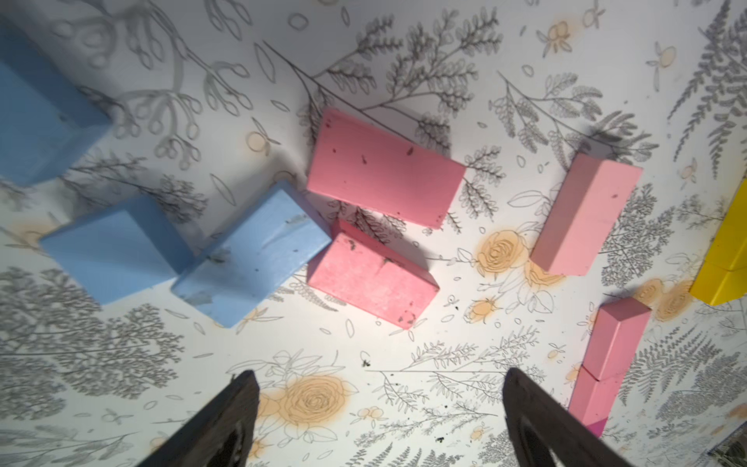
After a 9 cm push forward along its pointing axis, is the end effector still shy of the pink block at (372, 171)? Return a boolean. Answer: false
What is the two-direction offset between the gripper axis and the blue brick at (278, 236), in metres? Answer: left: 0.039, up: 0.040
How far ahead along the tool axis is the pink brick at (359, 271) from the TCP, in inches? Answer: 1.5
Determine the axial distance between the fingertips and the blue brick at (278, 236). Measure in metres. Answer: 0.030
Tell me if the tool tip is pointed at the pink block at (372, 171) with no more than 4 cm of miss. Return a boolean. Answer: false
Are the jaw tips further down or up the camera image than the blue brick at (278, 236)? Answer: down
